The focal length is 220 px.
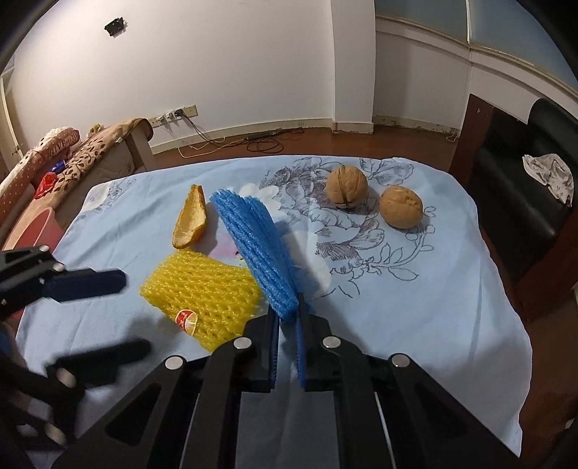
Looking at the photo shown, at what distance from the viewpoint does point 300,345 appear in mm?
84

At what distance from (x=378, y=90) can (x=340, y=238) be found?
177.9cm

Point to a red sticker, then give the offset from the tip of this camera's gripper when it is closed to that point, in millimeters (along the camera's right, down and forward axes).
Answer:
(186,319), offset (-62, 9, -10)

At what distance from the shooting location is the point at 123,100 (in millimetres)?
1136

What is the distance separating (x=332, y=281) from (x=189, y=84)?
1.729 meters

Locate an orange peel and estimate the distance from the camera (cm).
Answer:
[190, 220], 17.7 cm

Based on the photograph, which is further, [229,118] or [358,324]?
[229,118]

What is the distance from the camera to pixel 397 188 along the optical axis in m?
0.157

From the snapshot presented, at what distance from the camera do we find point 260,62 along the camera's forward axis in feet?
3.637

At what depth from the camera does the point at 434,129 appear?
4.913 ft

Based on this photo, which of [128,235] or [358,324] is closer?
[358,324]

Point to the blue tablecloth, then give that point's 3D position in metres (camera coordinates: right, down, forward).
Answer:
(415, 310), at (0.083, 0.042, 0.121)

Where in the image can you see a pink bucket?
(34, 231)

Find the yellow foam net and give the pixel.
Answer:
[202, 289]

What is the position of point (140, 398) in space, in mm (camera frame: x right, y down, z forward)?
(-47, 50, 47)

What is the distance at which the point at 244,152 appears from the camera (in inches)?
52.15

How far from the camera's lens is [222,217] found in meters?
0.128

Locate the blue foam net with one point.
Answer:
[258, 249]

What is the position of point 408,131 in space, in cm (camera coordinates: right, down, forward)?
(100.7, -94.8, 147.7)

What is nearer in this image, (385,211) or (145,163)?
(385,211)

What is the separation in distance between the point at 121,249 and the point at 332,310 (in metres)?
0.210

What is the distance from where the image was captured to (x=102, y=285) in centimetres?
9.9

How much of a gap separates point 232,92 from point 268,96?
26.0 cm
